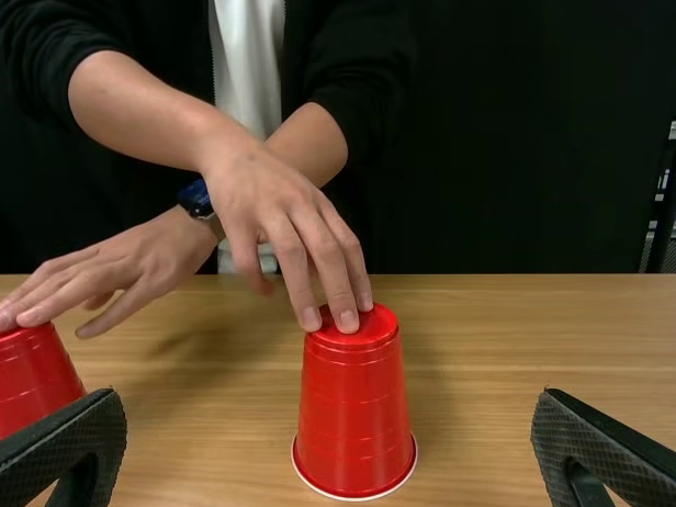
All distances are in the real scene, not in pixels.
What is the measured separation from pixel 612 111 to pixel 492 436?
0.684 metres

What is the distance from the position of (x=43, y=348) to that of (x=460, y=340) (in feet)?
1.269

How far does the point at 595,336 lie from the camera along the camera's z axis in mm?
469

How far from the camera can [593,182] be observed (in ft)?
2.620

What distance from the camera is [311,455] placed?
298 mm

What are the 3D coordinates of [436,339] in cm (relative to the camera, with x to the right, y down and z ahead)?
(10.8, 9.5, 47.2)

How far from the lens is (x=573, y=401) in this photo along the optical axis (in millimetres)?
83

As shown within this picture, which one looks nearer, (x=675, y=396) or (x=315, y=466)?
(x=315, y=466)

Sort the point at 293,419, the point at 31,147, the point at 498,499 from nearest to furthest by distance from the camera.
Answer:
the point at 498,499, the point at 293,419, the point at 31,147

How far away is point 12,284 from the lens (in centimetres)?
64.4

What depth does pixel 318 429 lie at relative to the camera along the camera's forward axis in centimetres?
28.8

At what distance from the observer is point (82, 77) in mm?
370

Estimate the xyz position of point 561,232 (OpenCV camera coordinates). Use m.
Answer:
(0.429, -0.041, 0.826)

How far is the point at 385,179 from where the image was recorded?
73.3 cm

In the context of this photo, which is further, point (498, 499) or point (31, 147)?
point (31, 147)

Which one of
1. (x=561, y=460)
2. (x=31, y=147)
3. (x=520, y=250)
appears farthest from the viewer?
(x=520, y=250)

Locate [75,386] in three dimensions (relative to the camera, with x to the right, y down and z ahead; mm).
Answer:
(-203, 103, 320)

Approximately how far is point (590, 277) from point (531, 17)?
43.4cm

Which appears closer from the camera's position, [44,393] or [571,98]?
[44,393]

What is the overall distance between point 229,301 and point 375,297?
196 millimetres

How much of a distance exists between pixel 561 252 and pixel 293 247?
0.729 metres

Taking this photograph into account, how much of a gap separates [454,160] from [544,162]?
0.172 meters

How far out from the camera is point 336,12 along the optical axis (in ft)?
1.712
